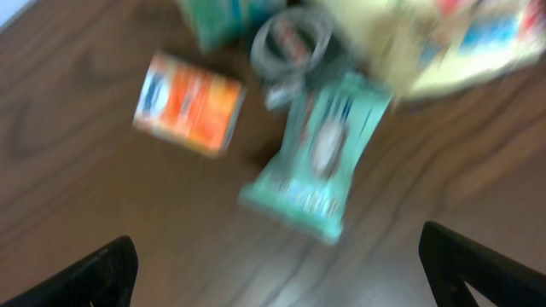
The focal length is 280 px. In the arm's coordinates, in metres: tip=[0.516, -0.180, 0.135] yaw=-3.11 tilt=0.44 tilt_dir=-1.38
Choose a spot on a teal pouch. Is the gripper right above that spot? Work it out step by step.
Teal pouch: pixel (299, 191)
Going straight down, the gripper lands at: (281, 202)
Offset right in the image ≈ 0.011 m
Offset up in the image ≈ 0.008 m
Image right, in the arm's axes = (cos(yaw), sin(yaw)) = (cos(-3.11), sin(-3.11)) = (-1.000, -0.032)
Image up, in the arm's axes = (-sin(yaw), cos(yaw)) = (0.032, -1.000)
Move = offset right * image right + offset up * image up = 0.011 * (-1.000, -0.032) + 0.008 * (0.032, -1.000) = (-0.011, -0.008) m
Goal = tip + move = (0.516, -0.180) + (-0.011, -0.008) = (0.505, -0.188) m
Length of the move = sqrt((-0.011)^2 + (-0.008)^2) = 0.014 m
Lined up (within 0.02 m)? 0.014 < 0.02, so yes
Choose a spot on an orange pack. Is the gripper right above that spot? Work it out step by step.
Orange pack: pixel (190, 101)
Going straight down, the gripper lands at: (281, 202)
Offset right in the image ≈ -0.067 m
Offset up in the image ≈ 0.071 m
Image right, in the arm's axes = (cos(yaw), sin(yaw)) = (cos(-3.11), sin(-3.11)) = (-1.000, -0.032)
Image up, in the arm's axes = (-sin(yaw), cos(yaw)) = (0.032, -1.000)
Move = offset right * image right + offset up * image up = -0.067 * (-1.000, -0.032) + 0.071 * (0.032, -1.000) = (0.069, -0.069) m
Goal = tip + move = (0.516, -0.180) + (0.069, -0.069) = (0.585, -0.249) m
Length of the move = sqrt(0.069^2 + (-0.069)^2) = 0.098 m
Lined up (within 0.02 m)? 0.098 >= 0.02, so no
